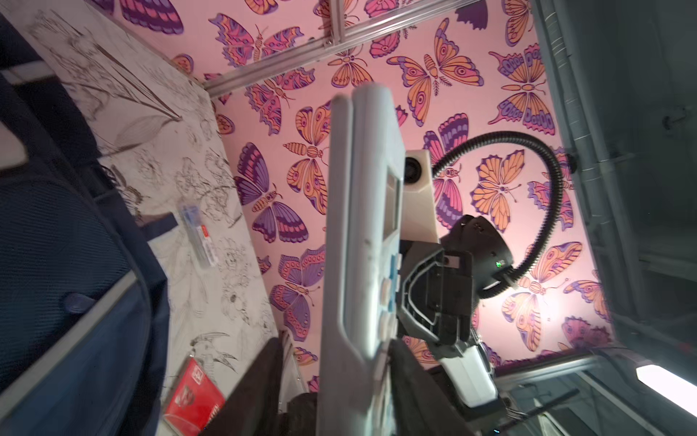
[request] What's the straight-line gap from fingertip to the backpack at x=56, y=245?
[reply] My estimate: 8.8 inches.
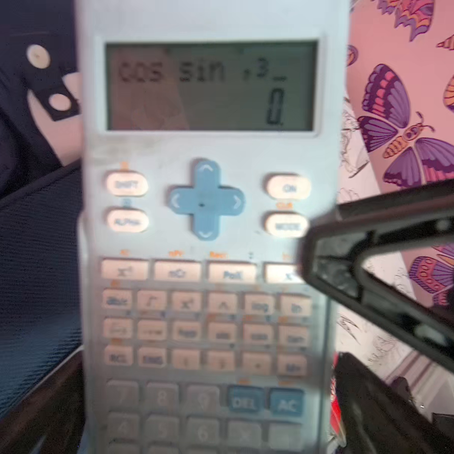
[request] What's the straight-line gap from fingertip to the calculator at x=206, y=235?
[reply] My estimate: 2.1 inches.
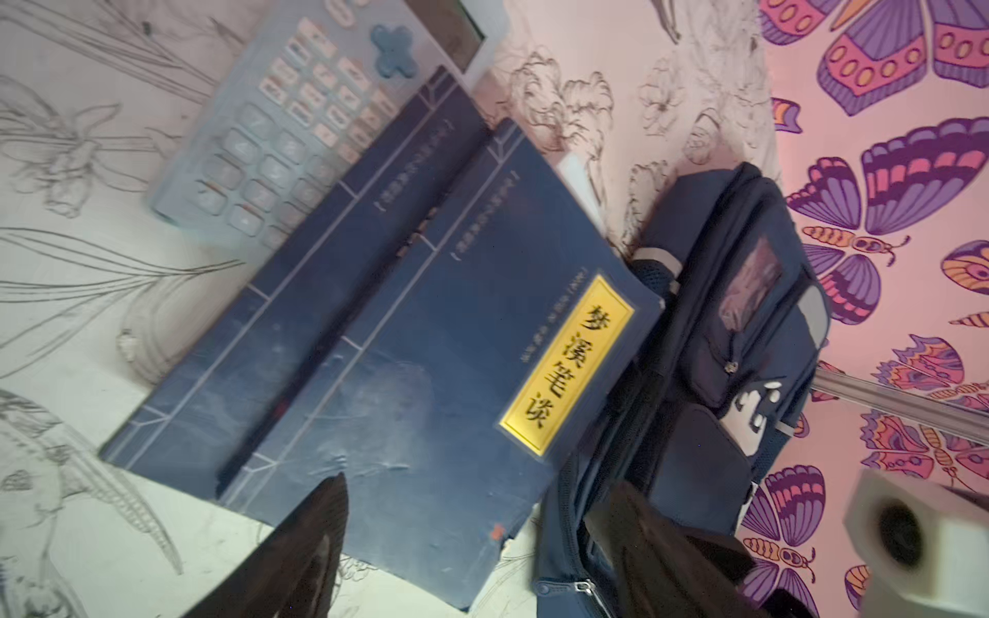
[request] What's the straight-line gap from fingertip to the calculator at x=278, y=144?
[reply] My estimate: 5.4 inches.
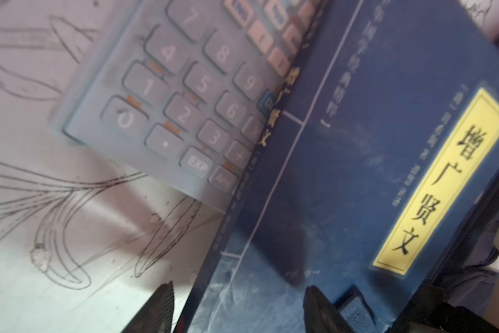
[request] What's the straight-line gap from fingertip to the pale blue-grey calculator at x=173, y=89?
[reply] My estimate: 3.2 inches.
